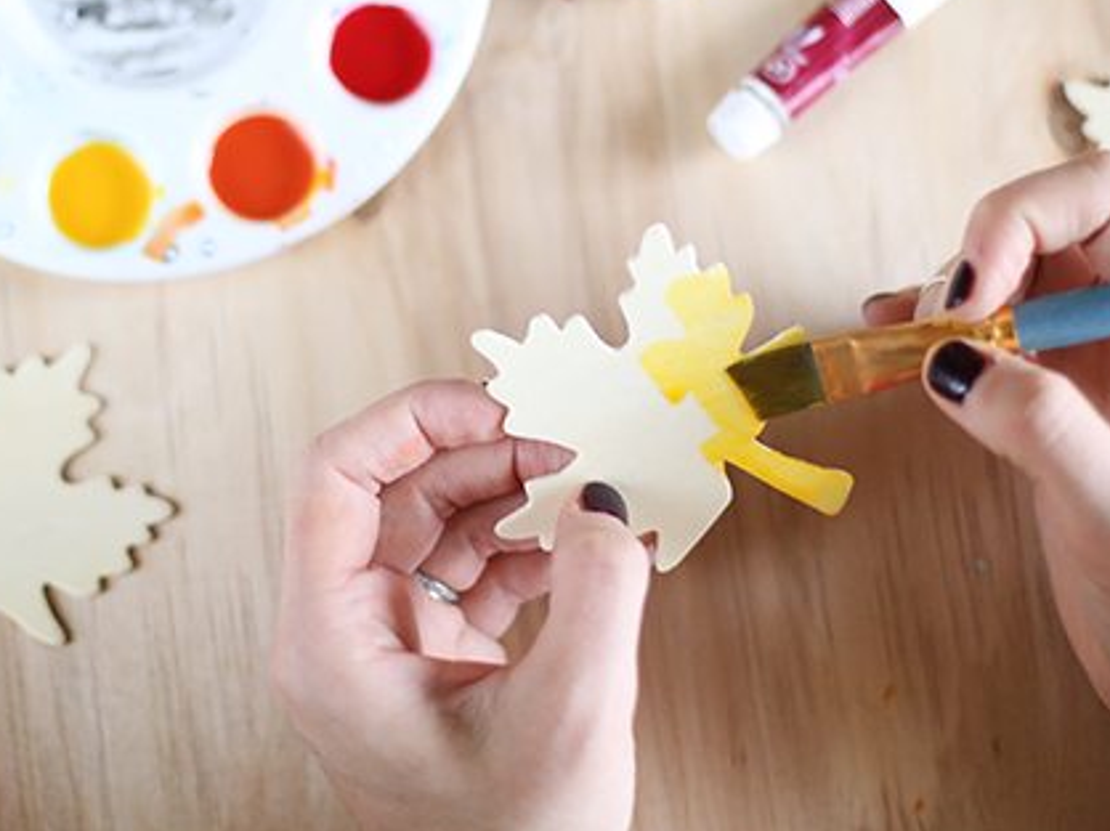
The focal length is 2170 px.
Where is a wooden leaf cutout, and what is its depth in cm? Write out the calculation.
Location: (646, 407)
Endpoints: (476, 333), (835, 511)
Size in pixels = sqrt((835 - 476)^2 + (511 - 333)^2) = 401 px
Physical size ≈ 8.7 cm
Distance = focal length * physical size / size in pixels = 2170 * 8.7 / 401 = 47.1 cm
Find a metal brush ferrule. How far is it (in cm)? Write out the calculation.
Location: (898, 351)
Endpoints: (819, 370), (1015, 322)
Size in pixels = sqrt((1015 - 819)^2 + (370 - 322)^2) = 202 px
Physical size ≈ 4.2 cm
Distance = focal length * physical size / size in pixels = 2170 * 4.2 / 202 = 45.1 cm
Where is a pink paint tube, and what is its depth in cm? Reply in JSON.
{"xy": [856, 19], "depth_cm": 51.0}
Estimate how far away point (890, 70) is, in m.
0.524
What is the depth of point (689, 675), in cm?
50.6
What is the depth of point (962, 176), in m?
0.520
